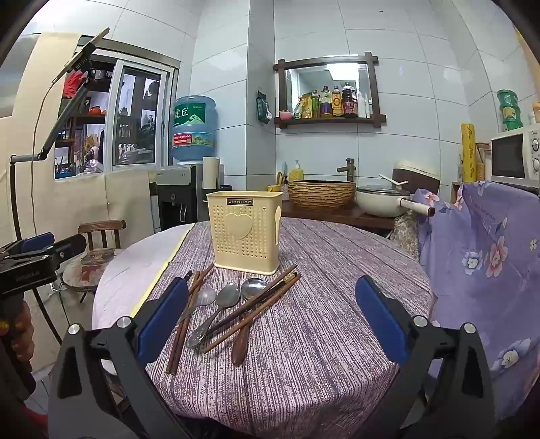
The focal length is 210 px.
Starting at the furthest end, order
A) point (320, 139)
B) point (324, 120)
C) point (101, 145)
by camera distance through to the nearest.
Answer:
point (320, 139) → point (324, 120) → point (101, 145)

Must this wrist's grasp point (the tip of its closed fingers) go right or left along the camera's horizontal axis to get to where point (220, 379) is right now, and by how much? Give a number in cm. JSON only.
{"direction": "left", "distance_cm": 5.2}

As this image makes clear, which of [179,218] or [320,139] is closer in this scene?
[179,218]

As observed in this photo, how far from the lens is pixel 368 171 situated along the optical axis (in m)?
1.216

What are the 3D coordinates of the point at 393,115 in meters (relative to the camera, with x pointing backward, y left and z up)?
(-1.059, -0.802, 0.666)

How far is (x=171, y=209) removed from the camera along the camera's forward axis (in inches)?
44.30

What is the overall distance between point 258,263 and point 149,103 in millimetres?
1290

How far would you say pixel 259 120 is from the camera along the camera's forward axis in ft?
3.881

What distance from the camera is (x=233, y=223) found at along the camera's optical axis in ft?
1.266

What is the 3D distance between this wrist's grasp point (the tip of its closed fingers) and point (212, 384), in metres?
0.142

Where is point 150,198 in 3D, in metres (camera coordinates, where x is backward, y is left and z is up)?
(-1.097, 0.720, 0.122)

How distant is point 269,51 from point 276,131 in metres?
0.678

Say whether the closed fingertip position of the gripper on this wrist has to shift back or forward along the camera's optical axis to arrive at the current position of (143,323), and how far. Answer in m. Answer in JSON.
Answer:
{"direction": "back", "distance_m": 0.067}

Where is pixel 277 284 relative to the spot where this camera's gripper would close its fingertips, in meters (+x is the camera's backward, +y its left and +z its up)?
(-0.225, -0.011, -0.080)

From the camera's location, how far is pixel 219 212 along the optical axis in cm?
39.0

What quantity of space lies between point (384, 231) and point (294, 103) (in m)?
1.077

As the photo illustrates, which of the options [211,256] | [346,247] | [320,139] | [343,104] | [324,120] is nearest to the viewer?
[211,256]

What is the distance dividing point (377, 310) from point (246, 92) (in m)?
1.261

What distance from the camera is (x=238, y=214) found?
38.0 cm

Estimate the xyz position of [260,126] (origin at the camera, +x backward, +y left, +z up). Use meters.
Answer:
(-1.241, 0.063, 0.590)

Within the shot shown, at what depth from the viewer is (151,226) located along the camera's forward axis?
1.111 meters

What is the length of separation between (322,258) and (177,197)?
2.868 feet

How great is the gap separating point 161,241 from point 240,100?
931 mm

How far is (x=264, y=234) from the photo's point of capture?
376mm

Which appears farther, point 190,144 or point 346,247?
point 190,144

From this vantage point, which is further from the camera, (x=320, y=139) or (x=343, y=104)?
(x=320, y=139)

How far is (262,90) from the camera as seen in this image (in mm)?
1200
